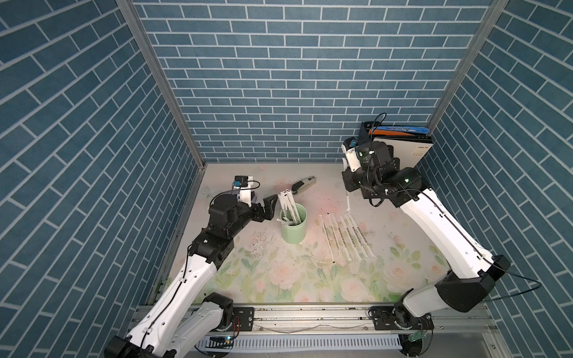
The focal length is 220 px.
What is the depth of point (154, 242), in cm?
87.3
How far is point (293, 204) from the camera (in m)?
0.871
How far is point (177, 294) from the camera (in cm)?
44.3
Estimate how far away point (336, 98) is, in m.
0.974
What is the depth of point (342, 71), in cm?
88.7
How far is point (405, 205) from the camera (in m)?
0.473
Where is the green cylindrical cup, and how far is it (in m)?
(295, 234), 0.874 m
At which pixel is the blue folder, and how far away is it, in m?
(411, 130), 0.969 m
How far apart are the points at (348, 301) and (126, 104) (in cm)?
101.7
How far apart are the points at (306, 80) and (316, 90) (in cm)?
6.2
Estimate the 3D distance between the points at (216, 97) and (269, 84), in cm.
24.8
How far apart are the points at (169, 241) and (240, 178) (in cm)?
61.1
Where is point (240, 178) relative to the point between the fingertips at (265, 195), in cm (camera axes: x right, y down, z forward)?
-5.4, -5.5, -12.4
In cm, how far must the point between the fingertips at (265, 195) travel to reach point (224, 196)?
19.4
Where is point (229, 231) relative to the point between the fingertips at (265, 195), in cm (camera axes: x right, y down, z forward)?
-7.0, 8.5, -16.7
